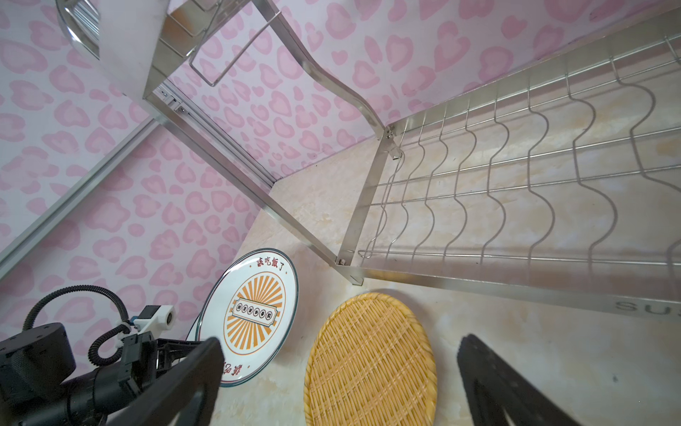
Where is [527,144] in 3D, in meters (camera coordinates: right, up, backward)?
(0.265, 0.091, -0.331)

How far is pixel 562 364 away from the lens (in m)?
0.200

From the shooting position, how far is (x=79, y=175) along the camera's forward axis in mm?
595

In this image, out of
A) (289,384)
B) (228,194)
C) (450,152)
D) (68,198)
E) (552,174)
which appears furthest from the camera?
(228,194)

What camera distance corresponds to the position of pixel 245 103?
0.727 m

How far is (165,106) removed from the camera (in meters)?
0.206

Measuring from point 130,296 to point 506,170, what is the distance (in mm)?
885

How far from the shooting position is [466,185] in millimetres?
357

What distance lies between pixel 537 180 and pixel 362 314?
274 millimetres

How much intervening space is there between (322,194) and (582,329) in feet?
1.679

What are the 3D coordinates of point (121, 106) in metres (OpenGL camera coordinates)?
(-0.615, 0.285, -0.674)

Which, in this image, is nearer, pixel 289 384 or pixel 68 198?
pixel 289 384

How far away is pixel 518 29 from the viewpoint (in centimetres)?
41.0

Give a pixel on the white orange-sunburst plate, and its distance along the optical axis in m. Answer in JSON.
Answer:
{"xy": [254, 317], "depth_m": 0.399}

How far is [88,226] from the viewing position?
59.5cm

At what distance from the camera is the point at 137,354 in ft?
1.041

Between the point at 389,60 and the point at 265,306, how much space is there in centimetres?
52.3

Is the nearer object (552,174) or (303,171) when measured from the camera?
(552,174)

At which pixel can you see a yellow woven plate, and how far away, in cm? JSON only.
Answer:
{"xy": [369, 365], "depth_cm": 29.2}
